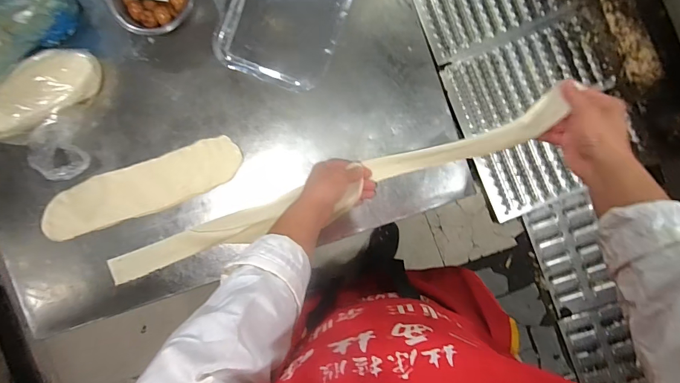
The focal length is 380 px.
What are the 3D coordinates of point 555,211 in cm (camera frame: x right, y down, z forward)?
(76.1, 6.9, 133.9)

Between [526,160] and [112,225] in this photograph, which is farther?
[526,160]

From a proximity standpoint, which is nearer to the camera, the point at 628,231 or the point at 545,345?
the point at 628,231

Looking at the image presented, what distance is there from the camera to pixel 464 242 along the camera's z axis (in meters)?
1.373

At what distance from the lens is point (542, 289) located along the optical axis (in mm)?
1380

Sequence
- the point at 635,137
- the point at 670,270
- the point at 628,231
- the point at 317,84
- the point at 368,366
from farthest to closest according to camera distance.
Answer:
1. the point at 635,137
2. the point at 317,84
3. the point at 628,231
4. the point at 670,270
5. the point at 368,366

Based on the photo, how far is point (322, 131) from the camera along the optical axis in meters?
0.614

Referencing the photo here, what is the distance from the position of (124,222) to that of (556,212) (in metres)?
1.325

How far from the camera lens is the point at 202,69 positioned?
0.613 m

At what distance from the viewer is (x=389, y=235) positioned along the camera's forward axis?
1375 mm

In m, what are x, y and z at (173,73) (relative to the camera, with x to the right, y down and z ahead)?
(-0.272, -0.193, 0.620)

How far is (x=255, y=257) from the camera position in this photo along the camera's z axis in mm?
429

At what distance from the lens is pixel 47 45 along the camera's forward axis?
605 millimetres

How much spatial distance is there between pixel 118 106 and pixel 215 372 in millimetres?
514

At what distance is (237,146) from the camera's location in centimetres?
62.7

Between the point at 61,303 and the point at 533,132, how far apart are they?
80.5cm

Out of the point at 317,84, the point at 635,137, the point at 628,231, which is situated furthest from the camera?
the point at 635,137

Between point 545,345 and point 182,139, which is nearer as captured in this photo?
point 182,139

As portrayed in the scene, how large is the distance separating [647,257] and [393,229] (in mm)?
1012

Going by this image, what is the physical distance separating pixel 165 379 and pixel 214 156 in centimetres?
37.9

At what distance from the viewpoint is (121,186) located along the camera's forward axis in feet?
2.067

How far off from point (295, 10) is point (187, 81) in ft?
0.686

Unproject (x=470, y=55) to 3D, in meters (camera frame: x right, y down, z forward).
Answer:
(0.462, -0.479, 1.343)
